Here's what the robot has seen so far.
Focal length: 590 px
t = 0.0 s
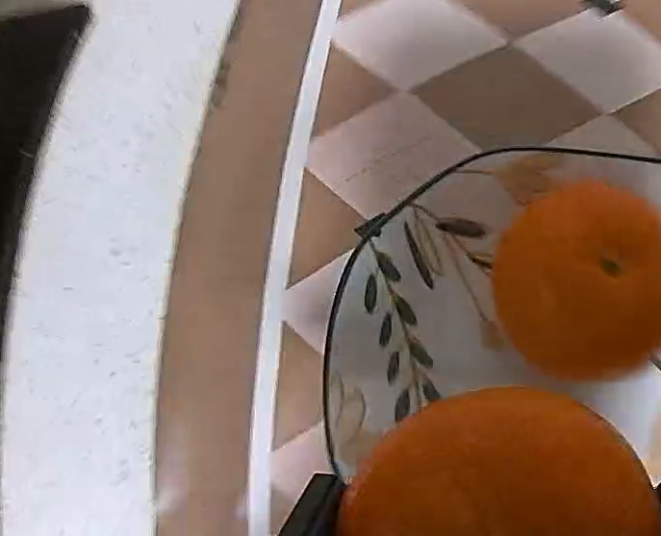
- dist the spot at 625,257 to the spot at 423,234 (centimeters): 7.0
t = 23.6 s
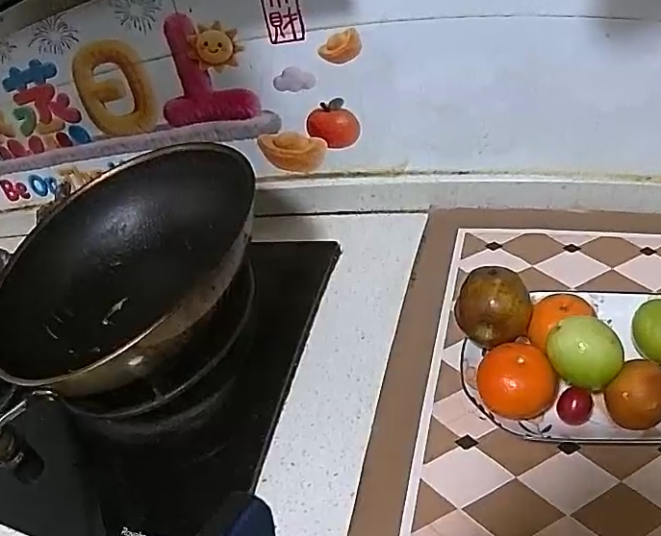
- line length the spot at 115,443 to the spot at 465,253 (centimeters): 41.2
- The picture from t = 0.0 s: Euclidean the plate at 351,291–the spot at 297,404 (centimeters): 5.1
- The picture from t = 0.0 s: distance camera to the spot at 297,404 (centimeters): 21.1
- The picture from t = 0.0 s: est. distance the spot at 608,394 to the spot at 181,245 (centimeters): 17.3
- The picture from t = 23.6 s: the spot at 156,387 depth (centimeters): 49.5
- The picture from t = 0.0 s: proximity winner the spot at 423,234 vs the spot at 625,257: spot at 625,257
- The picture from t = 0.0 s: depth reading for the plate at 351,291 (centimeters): 18.9
